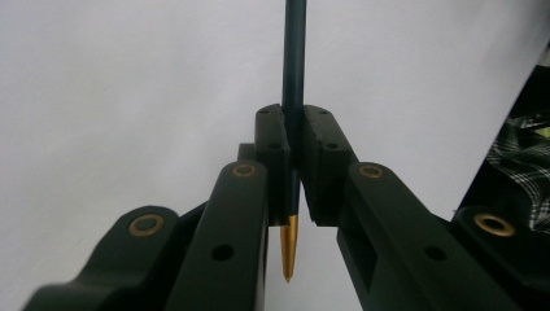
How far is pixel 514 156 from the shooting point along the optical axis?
30.2 cm

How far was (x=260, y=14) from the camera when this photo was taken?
0.597 ft

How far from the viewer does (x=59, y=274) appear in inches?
5.49

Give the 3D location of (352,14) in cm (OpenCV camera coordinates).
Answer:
(5.7, -10.4, 20.7)

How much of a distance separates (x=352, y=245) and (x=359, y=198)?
0.018 m

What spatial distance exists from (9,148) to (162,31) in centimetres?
9.7

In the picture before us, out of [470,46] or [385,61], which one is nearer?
[385,61]

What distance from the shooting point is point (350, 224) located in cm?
8.3

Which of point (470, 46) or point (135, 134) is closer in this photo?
point (135, 134)

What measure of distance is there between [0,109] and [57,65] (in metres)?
0.033

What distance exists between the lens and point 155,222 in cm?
6.3

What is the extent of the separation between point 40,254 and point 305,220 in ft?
0.472

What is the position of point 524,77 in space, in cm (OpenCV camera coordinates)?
(24.8, -7.8, 27.7)

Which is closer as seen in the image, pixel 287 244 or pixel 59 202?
pixel 287 244

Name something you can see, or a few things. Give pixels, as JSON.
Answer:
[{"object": "pencil", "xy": [293, 58]}]

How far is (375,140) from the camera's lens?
0.686 ft

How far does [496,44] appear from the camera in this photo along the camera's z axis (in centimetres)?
26.4

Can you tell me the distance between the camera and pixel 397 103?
21.8cm
